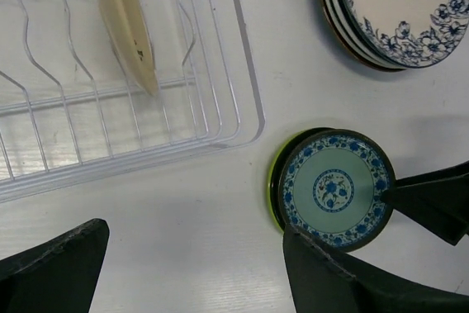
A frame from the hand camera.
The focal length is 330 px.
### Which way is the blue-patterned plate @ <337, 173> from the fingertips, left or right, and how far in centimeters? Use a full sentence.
The lateral shift required before the jaws line up with the blue-patterned plate @ <337, 173> is 16.7 cm to the right.

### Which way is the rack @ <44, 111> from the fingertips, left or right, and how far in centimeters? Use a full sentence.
The lateral shift required before the jaws line up with the rack @ <44, 111> is 15.3 cm to the left.

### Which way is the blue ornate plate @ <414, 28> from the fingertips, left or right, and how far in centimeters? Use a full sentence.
The lateral shift required before the jaws line up with the blue ornate plate @ <414, 28> is 26.6 cm to the right.

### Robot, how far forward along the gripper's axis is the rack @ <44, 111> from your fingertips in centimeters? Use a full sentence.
Measured along the approach axis, the fingertips are short of the rack @ <44, 111> by 17.5 cm.

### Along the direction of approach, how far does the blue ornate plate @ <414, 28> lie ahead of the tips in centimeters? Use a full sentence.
Counting only the direction the gripper points, the blue ornate plate @ <414, 28> is ahead of the jaw tips by 33.8 cm.

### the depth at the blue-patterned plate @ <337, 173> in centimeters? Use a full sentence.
The z-distance from the camera to the blue-patterned plate @ <337, 173> is 40.1 cm.

